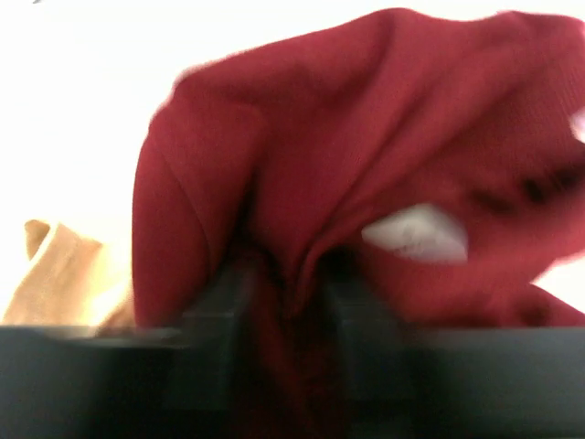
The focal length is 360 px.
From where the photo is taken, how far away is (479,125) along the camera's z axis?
120 mm

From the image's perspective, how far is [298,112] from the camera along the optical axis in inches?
4.54

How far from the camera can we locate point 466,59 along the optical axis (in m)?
0.117

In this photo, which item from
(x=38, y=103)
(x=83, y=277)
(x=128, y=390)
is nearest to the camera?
(x=128, y=390)

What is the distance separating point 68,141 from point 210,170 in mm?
158

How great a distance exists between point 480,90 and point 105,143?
0.207m

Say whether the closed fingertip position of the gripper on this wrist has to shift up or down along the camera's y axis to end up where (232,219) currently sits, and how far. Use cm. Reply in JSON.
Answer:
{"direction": "up", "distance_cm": 2.0}

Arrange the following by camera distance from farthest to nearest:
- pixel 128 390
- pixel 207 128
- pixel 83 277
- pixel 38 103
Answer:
pixel 38 103 → pixel 83 277 → pixel 207 128 → pixel 128 390

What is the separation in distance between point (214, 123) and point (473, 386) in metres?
0.094

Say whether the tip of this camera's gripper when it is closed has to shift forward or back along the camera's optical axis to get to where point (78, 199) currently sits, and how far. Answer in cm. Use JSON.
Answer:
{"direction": "forward", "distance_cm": 6.4}

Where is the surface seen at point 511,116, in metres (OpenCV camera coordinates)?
(0.074, -0.036, 0.120)

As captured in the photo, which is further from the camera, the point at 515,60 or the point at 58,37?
the point at 58,37

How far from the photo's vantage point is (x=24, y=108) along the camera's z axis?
0.208 m

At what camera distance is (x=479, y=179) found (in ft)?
0.402

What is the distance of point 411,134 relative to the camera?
115 millimetres

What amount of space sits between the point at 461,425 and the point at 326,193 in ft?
0.230

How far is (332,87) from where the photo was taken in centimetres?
11.3

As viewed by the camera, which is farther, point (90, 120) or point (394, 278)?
point (90, 120)

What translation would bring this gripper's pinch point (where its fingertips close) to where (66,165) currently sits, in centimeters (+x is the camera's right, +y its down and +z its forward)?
(-13.5, -5.4, 6.3)

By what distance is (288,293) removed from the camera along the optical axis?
111mm

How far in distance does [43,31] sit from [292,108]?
0.198m

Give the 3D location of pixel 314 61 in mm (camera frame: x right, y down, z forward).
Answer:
(7, -51, 112)

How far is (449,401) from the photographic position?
0.226ft

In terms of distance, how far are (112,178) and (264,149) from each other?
0.485ft

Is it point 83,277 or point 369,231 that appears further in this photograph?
point 83,277

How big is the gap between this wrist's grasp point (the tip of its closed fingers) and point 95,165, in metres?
0.149

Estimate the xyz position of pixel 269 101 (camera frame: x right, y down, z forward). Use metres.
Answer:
(-0.008, -0.039, 0.114)
